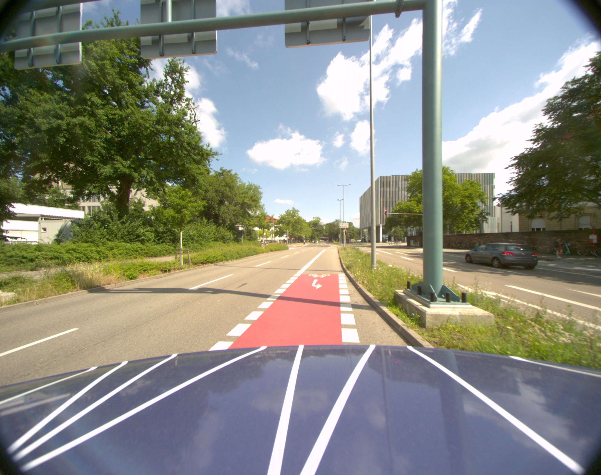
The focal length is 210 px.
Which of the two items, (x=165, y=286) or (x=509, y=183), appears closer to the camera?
(x=165, y=286)

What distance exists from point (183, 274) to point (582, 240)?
1230 inches

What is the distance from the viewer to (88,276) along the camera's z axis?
7530 millimetres

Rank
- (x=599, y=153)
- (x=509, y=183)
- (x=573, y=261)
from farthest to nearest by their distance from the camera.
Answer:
(x=509, y=183) > (x=573, y=261) > (x=599, y=153)

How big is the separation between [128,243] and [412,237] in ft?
161

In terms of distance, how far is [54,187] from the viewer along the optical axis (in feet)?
59.2

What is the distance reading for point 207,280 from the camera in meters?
9.10

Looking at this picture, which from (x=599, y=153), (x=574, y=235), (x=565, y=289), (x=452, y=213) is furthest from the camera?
(x=452, y=213)

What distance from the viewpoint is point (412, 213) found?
1485 inches

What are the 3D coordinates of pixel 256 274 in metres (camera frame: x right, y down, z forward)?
(-2.22, 1.73, 10.42)

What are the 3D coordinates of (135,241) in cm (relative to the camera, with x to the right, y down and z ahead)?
(-1246, 15, 1581)

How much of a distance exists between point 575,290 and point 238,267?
14.6 meters

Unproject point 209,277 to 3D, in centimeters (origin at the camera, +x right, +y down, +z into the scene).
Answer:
(-433, 178, 989)

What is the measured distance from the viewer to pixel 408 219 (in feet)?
130

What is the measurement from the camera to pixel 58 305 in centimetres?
601

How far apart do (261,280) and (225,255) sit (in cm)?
782

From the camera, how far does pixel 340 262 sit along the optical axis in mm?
14468

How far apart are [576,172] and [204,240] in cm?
3242

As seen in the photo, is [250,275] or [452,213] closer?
[250,275]

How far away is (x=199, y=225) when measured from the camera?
26230 mm

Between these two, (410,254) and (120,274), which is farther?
(410,254)

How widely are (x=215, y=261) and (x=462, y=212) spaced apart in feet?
151

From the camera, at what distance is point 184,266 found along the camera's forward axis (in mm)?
12860
